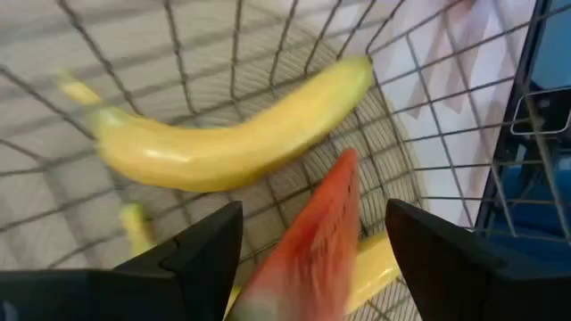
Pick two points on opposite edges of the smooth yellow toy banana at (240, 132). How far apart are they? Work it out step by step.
True size ≈ 14.8 cm
Endpoints: (106, 160), (350, 111)
Apparent size = √((350 − 106)² + (160 − 111)²) = 249 px
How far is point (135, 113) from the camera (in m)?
0.18
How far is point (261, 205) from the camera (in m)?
0.20
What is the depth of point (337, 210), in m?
0.14
